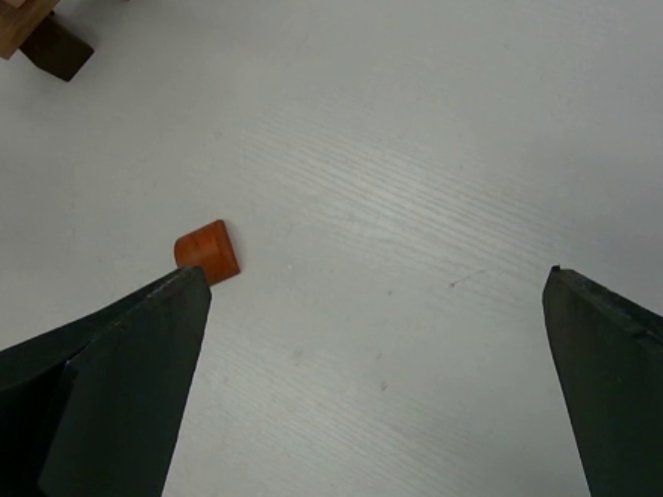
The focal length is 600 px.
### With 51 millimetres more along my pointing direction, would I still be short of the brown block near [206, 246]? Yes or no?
Yes.

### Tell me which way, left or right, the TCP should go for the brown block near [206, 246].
Left.

